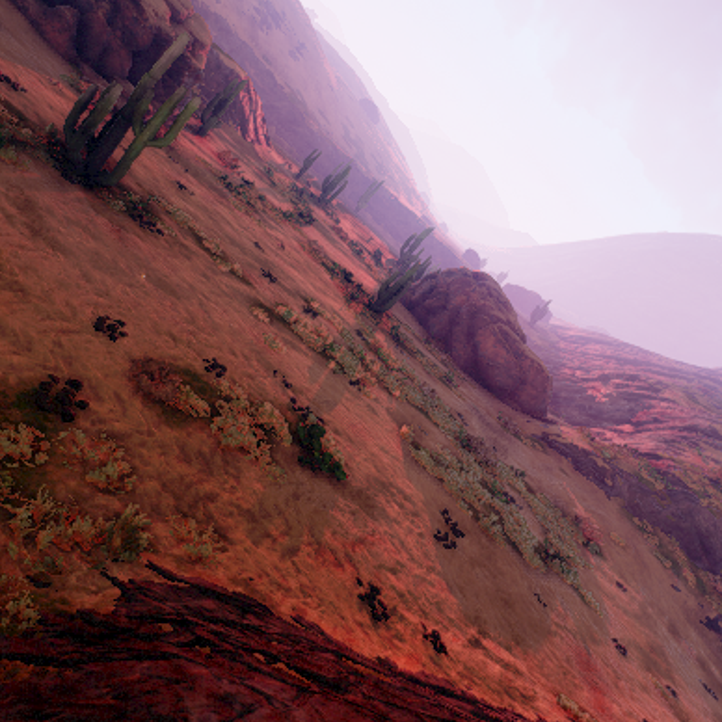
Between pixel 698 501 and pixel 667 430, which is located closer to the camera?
pixel 698 501

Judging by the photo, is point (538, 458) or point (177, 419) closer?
point (177, 419)

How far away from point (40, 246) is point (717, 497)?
115 ft

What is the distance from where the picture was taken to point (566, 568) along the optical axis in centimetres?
1771

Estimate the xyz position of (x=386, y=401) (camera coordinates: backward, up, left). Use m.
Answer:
(-17.77, -1.15, -0.81)

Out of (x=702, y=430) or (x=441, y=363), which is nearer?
(x=441, y=363)

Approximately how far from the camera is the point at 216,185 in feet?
77.0

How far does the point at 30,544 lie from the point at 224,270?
1111cm

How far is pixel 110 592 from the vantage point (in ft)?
17.8

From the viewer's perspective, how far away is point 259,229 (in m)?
22.9

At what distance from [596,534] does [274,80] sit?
203 feet

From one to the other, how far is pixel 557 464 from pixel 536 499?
8082mm

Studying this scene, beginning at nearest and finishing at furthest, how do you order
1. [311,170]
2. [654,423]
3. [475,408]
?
1. [475,408]
2. [654,423]
3. [311,170]

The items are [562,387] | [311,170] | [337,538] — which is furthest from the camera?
[311,170]

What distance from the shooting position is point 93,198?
1331cm

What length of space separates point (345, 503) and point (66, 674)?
22.4 feet

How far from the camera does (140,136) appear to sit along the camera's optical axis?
532 inches

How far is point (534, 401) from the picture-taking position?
33847 millimetres

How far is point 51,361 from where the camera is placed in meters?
7.87

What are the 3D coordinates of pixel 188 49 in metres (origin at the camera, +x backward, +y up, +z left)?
(-25.69, 13.48, 7.32)

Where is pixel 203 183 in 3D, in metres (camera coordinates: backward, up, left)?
(-22.07, 6.58, 5.70)

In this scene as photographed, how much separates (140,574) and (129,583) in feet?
0.69

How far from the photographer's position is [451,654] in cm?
906
